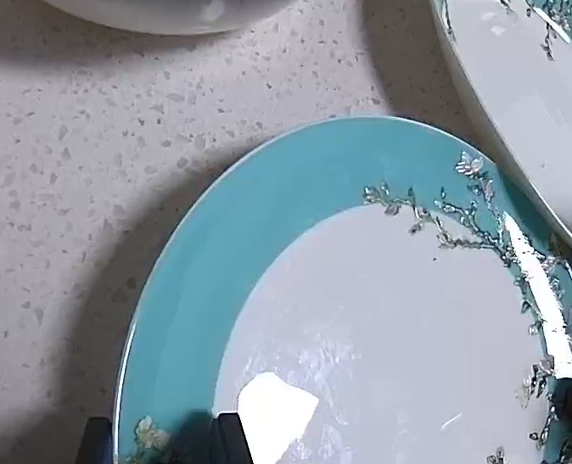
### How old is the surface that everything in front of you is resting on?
I can't tell how old the surface is from what I see.

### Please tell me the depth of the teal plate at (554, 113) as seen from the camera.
Roughly 23.5 cm

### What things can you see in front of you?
I can see a plate with a flowering-branch pattern, part of another patterned dish, and the edge of a white dish, all on a speckled countertop.

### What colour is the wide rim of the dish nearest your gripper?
Teal, or blue-green

